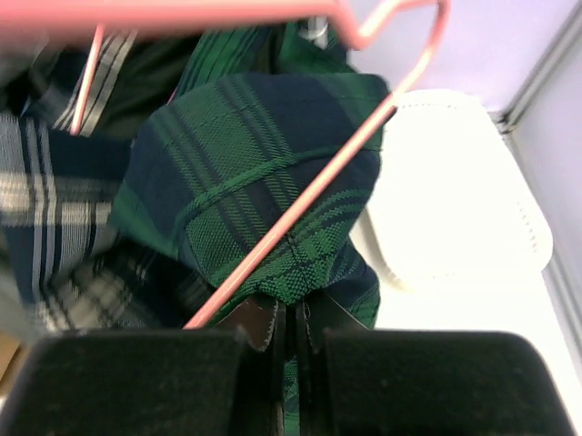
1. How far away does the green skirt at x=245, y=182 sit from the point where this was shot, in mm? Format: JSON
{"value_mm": 114}
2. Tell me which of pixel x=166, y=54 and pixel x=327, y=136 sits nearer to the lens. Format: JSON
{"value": "pixel x=327, y=136"}
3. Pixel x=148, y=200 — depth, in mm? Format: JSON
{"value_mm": 137}
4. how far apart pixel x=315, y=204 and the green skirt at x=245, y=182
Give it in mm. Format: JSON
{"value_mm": 24}
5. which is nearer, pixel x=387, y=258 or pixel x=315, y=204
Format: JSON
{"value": "pixel x=315, y=204"}
